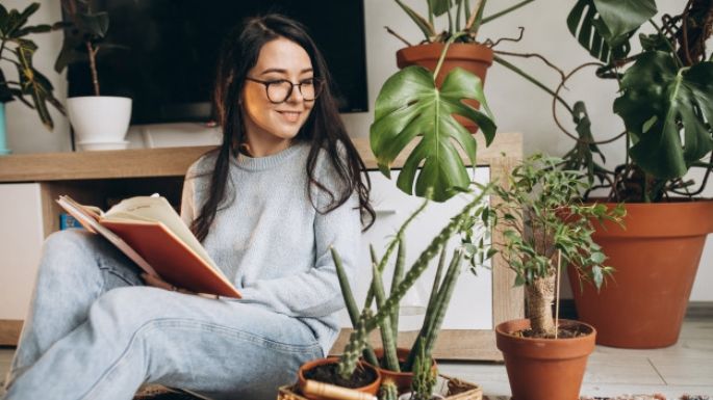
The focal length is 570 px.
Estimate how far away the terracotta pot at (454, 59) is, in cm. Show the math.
Endpoints: (395, 59), (493, 59)
Real size ≈ 22.2 cm
Size in pixels = 493 − 395 = 98 px
Depth = focal length × real size / size in pixels = 570 × 22.2 / 98 = 129.1 cm
